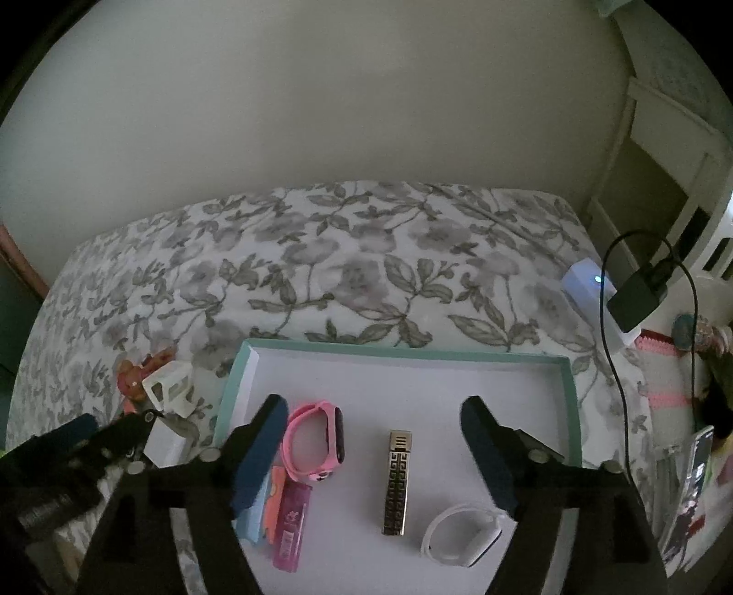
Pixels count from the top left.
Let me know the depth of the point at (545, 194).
Depth: 37.5 cm.
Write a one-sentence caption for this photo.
A robot gripper hovers over a tray of small items on a flower-patterned bed.
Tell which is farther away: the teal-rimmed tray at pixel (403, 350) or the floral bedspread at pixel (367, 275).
Looks like the floral bedspread.
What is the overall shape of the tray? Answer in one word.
Rectangular
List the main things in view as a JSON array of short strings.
["tray", "pink wristband", "white wristband", "purple tube", "patterned strip", "floral bedspread", "power strip", "black plug and cable", "phone", "white chair", "gripper fingers"]
